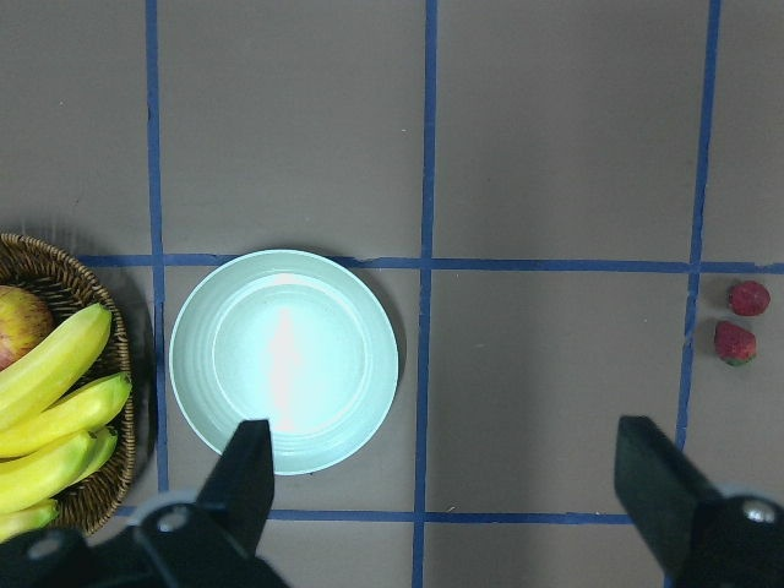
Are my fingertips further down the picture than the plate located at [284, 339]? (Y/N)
Y
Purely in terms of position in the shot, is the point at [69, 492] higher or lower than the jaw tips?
lower
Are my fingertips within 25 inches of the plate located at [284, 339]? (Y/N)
Y
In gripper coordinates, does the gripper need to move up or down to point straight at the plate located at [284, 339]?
down
